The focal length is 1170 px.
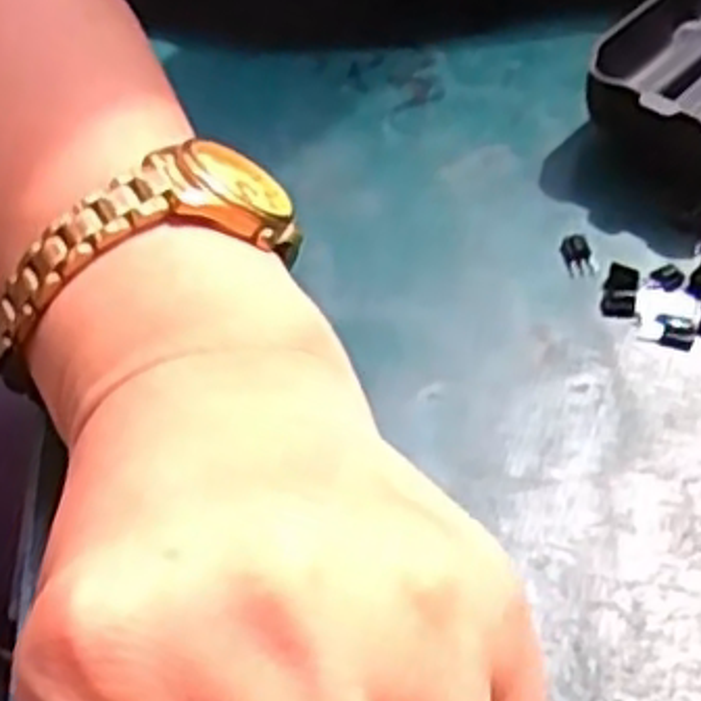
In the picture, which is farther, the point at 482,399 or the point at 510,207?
the point at 510,207

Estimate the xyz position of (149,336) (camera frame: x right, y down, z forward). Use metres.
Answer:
(-0.037, -0.003, 0.210)

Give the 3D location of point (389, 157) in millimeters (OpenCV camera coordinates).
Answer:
(10, -53, 318)

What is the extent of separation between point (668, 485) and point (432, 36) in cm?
15.9

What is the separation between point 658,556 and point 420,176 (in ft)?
0.393

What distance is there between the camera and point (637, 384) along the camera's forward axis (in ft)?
0.877

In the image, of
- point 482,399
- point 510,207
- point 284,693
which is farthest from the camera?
point 510,207

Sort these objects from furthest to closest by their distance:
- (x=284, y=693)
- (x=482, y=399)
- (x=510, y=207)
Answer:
(x=510, y=207)
(x=482, y=399)
(x=284, y=693)

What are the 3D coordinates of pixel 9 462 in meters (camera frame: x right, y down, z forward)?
(-0.225, 0.073, 0.763)

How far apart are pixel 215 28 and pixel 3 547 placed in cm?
51.3

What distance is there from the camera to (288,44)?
34.5cm

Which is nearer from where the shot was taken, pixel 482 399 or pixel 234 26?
pixel 482 399

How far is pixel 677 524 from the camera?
0.245 metres

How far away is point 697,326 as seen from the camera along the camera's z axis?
276 millimetres

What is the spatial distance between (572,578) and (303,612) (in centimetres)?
10.2

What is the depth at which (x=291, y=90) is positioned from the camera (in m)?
0.334

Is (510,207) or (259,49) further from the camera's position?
(259,49)

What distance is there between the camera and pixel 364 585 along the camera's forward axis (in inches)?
5.95

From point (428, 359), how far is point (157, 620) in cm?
13.9

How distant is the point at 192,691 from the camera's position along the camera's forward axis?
14.3 centimetres

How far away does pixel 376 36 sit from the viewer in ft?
1.129

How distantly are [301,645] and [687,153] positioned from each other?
0.194 metres

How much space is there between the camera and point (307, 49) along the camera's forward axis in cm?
34.4
